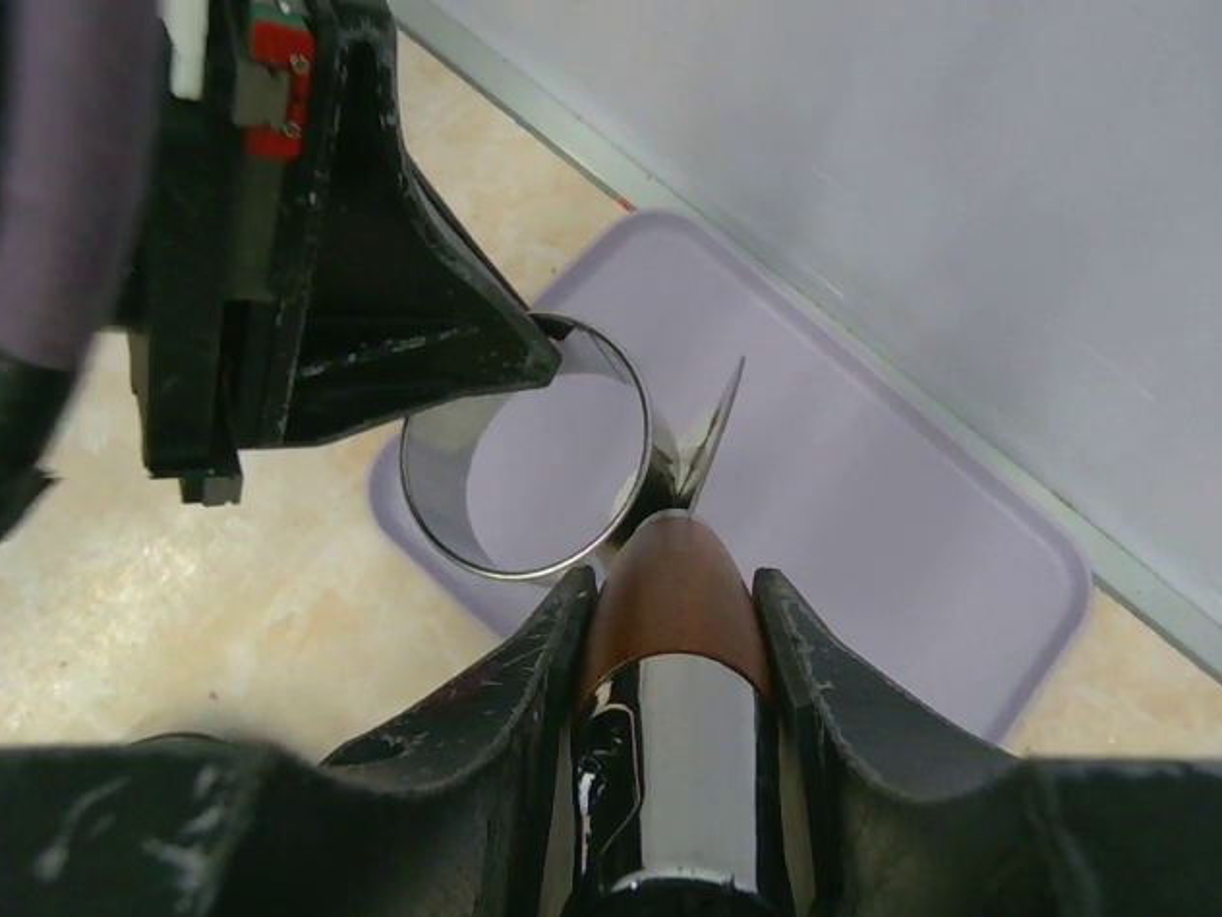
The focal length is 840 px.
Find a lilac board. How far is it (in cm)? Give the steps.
Position in the image: (855, 502)
Edge pixels: (571, 267), (1045, 673)
Apparent size = √((1045 - 571)² + (673 - 267)²) = 624 px
Real size ≈ 30.9 cm
Depth = focal length × real size / apparent size = 840 × 30.9 / 624 = 41.6 cm
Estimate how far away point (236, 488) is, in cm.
16.4
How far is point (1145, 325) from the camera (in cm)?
32.8
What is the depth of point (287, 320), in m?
0.150
